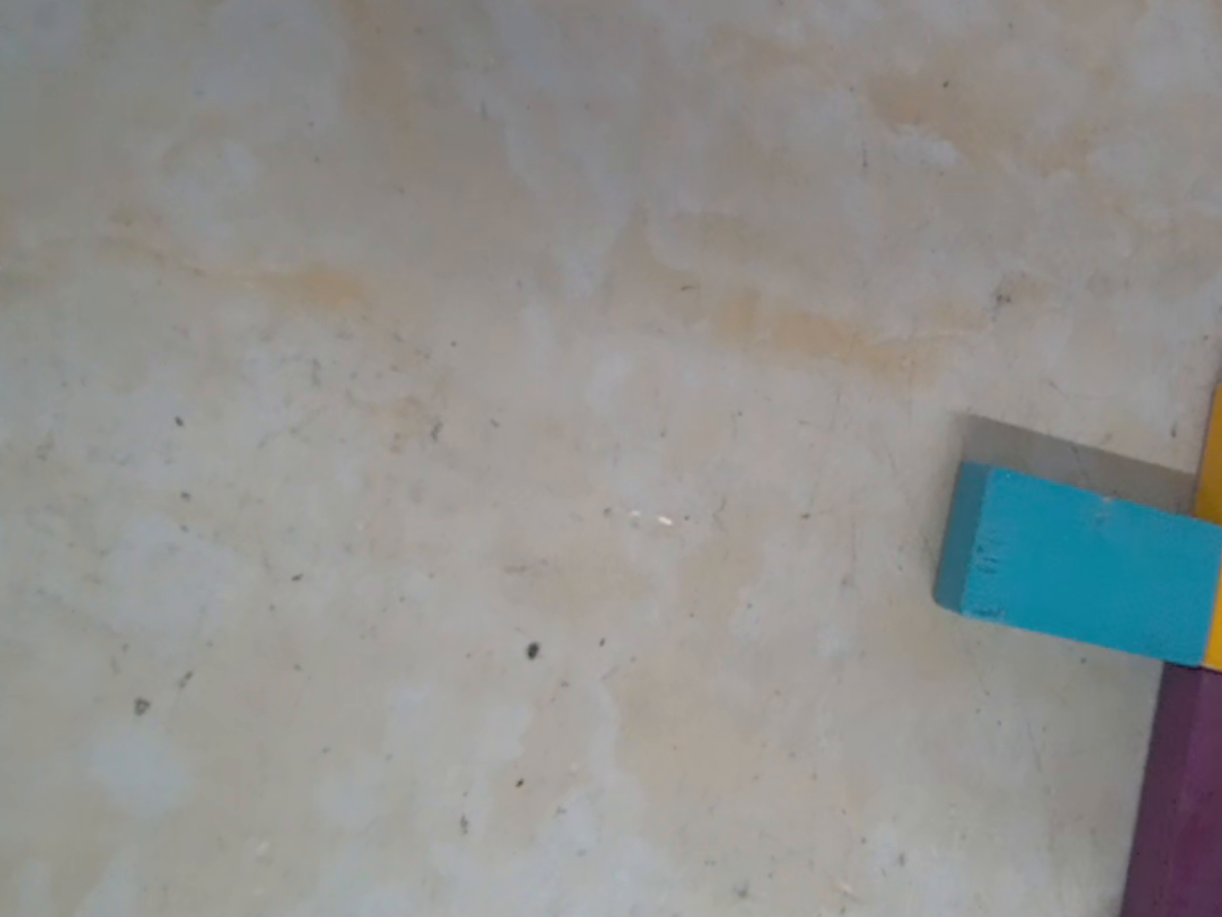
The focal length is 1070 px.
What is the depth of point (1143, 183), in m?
0.245
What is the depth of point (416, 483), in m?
0.200
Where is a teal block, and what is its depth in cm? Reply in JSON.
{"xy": [1066, 562], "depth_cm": 22.2}
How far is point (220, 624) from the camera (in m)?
0.190
